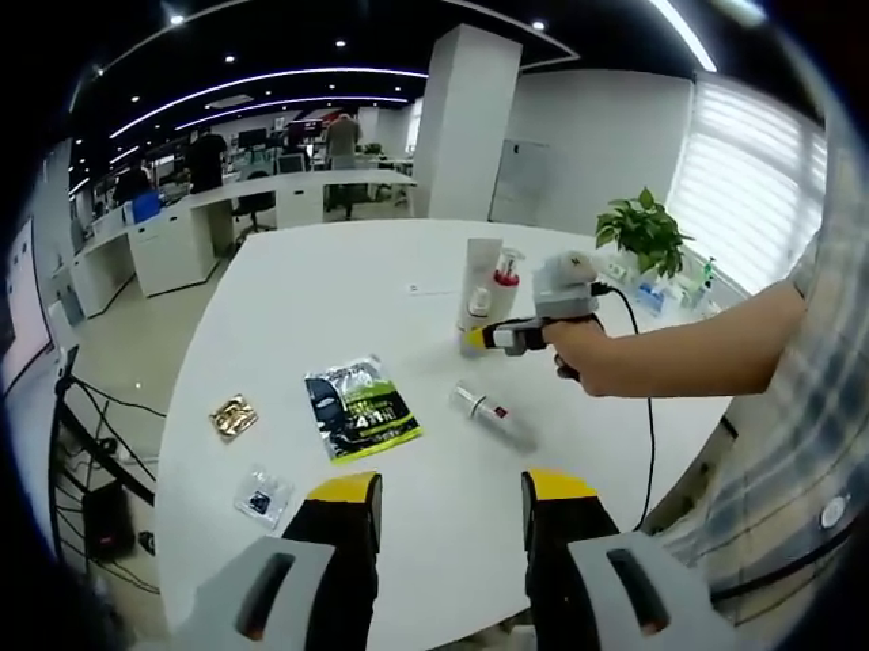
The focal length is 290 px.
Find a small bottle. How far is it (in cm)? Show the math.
Location: (475, 318)
Edge pixels: (467, 357), (480, 286)
Span in the image = sqrt((480 - 467)**2 + (357 - 286)**2) = 72 px
Actual span ~ 11.8 cm
Distance from the camera = focal length * actual span / span in the image = 290 * 11.8 / 72 = 47.5 cm
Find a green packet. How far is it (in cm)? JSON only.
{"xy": [363, 417], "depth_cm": 34.1}
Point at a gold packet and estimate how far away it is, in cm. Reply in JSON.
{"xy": [236, 414], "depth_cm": 29.6}
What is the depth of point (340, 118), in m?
2.751
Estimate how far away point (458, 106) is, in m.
1.980
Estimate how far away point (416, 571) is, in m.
0.207
